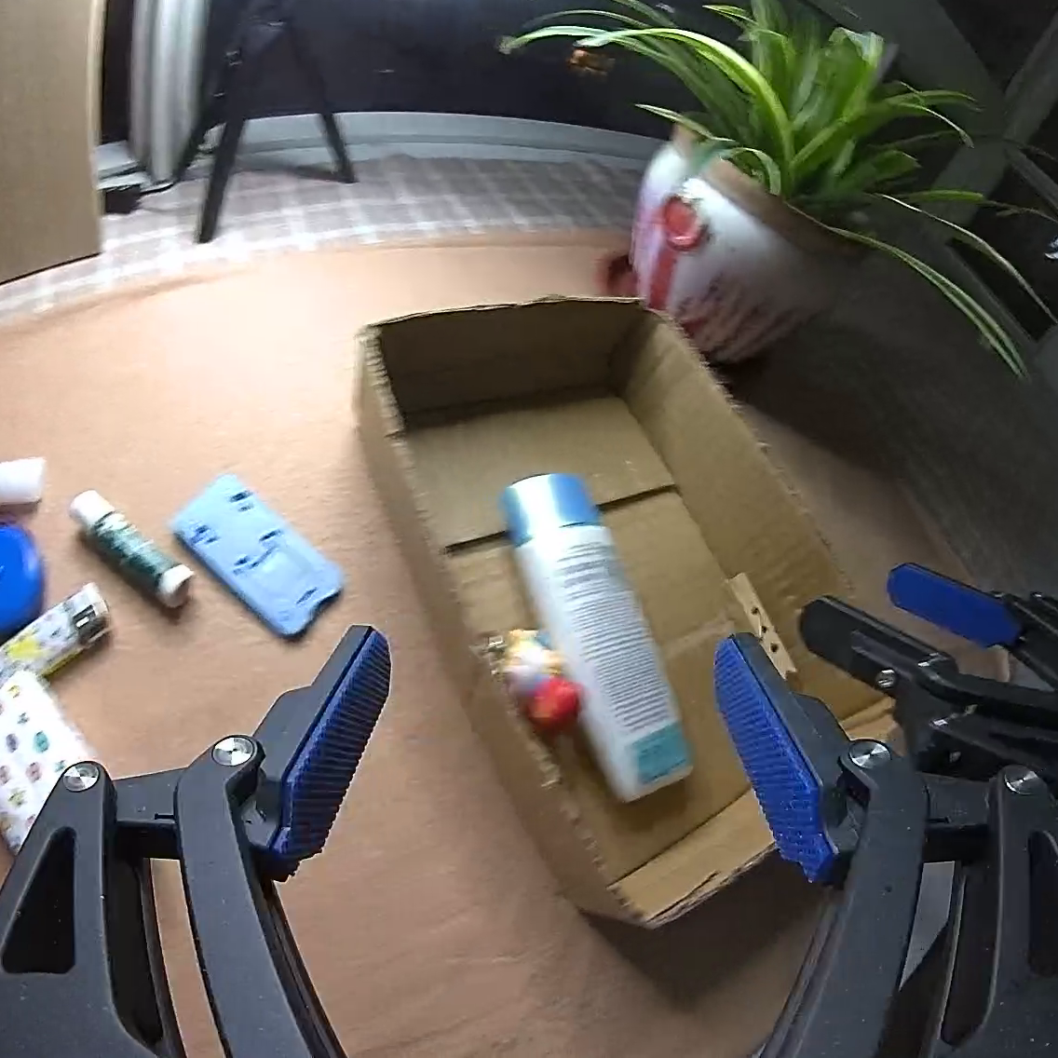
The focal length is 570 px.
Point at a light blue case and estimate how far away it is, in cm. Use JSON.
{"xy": [257, 556], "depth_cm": 21.8}
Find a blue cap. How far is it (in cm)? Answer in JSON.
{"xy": [551, 504], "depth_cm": 24.8}
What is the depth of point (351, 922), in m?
0.154
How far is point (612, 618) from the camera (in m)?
0.224
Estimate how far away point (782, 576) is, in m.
0.270
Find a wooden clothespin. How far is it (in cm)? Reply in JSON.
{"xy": [760, 617], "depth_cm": 27.6}
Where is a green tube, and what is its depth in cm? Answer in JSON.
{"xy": [131, 551], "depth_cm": 18.8}
